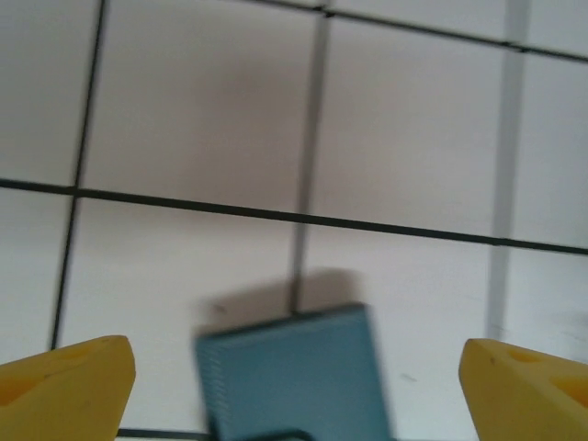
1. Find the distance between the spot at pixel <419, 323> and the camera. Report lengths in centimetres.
17.2 cm.
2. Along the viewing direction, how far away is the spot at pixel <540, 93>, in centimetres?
18.6 cm.
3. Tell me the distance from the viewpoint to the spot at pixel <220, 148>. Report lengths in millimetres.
165 mm.
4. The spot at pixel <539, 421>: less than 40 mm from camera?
No.
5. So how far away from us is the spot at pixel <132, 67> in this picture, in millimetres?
162 mm.
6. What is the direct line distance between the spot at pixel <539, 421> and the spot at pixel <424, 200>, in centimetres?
12.1 cm.
